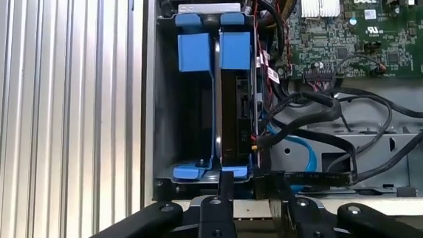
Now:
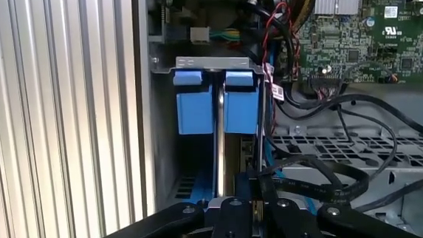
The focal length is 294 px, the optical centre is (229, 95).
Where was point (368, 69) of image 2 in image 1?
[358, 65]
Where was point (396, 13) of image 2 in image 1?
[375, 15]
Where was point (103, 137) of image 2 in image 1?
[107, 143]
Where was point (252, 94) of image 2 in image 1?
[244, 34]
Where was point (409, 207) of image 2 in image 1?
[415, 171]
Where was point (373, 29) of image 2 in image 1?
[357, 29]
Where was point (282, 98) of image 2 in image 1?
[278, 83]
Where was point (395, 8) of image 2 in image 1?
[373, 11]
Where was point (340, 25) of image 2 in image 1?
[327, 27]
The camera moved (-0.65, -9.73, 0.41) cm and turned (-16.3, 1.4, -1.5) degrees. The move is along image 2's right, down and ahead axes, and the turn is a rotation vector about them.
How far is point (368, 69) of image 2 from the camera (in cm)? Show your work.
In image 1: (358, 65)
Lens distortion: small
With the camera's turn undone = (358, 65) rotated by (16.3, -1.4, 1.5) degrees = (360, -20)
Disparity in y = -20 - 69 = -89 px
Pixels from centre = -20 - 95 = -115 px
Depth = (focal length × move down - pixels from centre × move ahead) / disparity = (294 × (-9.73) - (-115) × 0.41) / (-89) = (-2860.62 - (-47.15)) / (-89) = -2813.47 / (-89) = 31.6 cm
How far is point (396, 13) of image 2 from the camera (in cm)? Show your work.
In image 1: (375, 15)
Lens distortion: small
With the camera's turn undone = (375, 15) rotated by (16.3, -1.4, 1.5) degrees = (388, -79)
Disparity in y = -79 - 13 = -92 px
Pixels from centre = -79 - 95 = -174 px
Depth = (focal length × move down - pixels from centre × move ahead) / disparity = (294 × (-9.73) - (-174) × 0.41) / (-92) = (-2860.62 - (-71.34)) / (-92) = -2789.28 / (-92) = 30.3 cm
